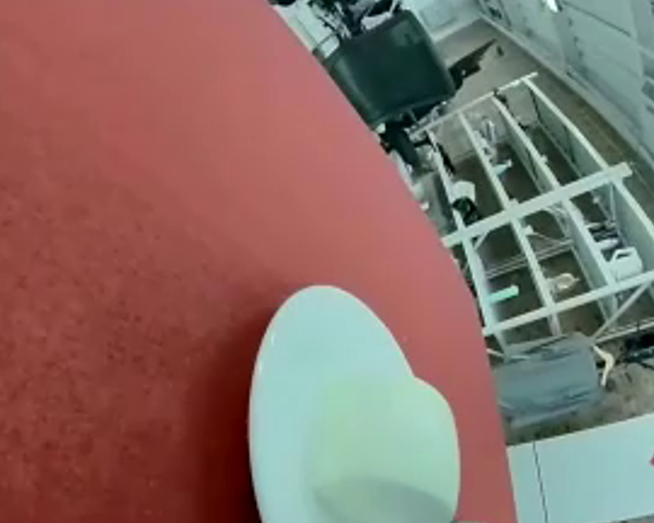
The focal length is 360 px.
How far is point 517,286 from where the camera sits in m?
2.434

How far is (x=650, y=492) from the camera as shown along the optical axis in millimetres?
1289

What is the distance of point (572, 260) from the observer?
2.356m

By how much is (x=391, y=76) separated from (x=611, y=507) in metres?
2.459

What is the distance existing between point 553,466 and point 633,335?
3.330 feet

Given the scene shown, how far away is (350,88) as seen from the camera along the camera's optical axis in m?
1.880

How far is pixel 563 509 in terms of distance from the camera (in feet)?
4.793

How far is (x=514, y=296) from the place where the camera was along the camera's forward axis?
94.43 inches

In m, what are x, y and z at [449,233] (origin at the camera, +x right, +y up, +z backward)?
(0.980, 0.248, -2.972)

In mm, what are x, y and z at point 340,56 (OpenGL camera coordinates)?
(66, 995, -1773)

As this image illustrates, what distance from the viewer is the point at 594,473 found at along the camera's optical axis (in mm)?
1486

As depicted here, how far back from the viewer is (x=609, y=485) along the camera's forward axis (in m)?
1.415

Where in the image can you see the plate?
(299, 374)
